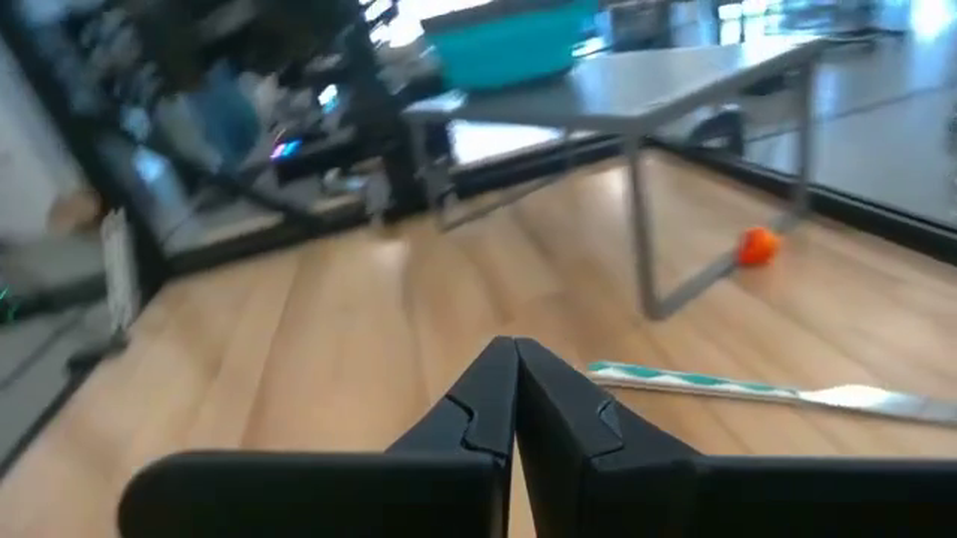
(1) From the fingertips, how far forward (along the gripper axis) is the small orange toy fruit?
[A] 10.9 inches
[B] 15.4 inches
Solution: A
(2) Operator check: the small orange toy fruit left or right of TCP?
[A] right
[B] left
Solution: A
